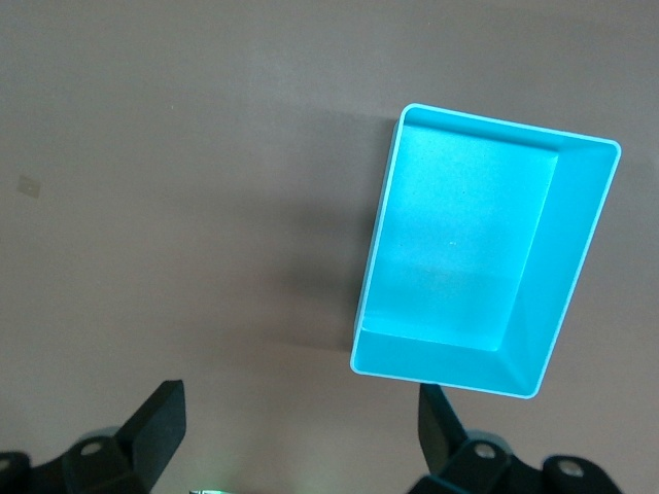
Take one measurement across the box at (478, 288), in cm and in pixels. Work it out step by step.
Actual size ~ 32.5 cm
Endpoints: (460, 387), (510, 122)
Apparent size = sqrt((510 - 460)**2 + (387 - 122)**2) = 270 px
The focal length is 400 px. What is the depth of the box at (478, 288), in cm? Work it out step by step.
Distance from the camera = focal length * actual size / apparent size = 400 * 32.5 / 270 = 48.1 cm
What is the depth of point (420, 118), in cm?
47.4
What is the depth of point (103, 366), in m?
0.602
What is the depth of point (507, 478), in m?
0.097
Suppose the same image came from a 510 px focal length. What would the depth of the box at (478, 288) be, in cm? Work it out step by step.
Distance from the camera = focal length * actual size / apparent size = 510 * 32.5 / 270 = 61.4 cm
